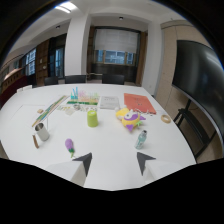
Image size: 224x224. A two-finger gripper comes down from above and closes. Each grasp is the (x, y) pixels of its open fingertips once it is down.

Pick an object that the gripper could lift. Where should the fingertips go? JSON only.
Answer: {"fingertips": [[85, 117], [98, 116]]}

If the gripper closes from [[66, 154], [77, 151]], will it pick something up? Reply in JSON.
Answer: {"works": false, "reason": "slips"}

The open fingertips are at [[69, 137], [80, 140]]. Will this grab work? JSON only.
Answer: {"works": false, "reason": "misses"}

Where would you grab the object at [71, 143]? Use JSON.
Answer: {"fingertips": [[64, 147], [75, 145]]}

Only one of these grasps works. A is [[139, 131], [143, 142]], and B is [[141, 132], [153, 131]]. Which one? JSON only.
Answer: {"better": "A", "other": "slips"}

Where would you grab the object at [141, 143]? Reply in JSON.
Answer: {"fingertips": [[136, 137], [148, 136]]}

